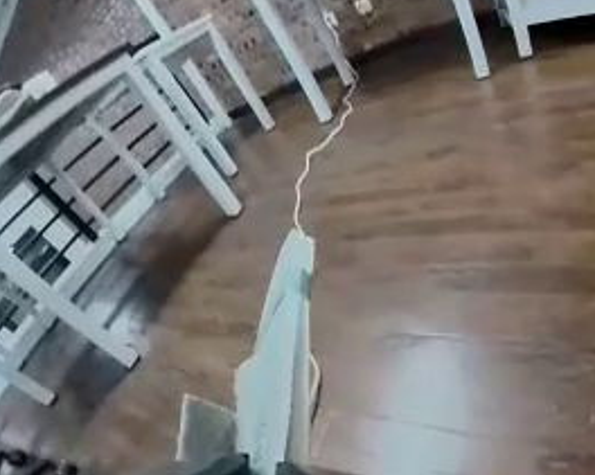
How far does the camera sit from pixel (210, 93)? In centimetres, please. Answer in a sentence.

Seen from the camera, pixel (210, 93) lies at a depth of 270.4 cm.

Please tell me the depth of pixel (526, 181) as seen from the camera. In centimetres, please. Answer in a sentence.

In this image, the depth of pixel (526, 181) is roughly 75.3 cm.

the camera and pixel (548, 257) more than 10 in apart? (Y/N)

Y

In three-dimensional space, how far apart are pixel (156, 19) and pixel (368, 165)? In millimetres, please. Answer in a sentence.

The segment joining pixel (156, 19) and pixel (368, 165) has a length of 2259 mm.

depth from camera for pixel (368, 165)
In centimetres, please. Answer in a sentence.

Measured from the camera, pixel (368, 165) is 116.4 cm away.

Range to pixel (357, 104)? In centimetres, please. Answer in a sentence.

The camera is separated from pixel (357, 104) by 167.6 cm.

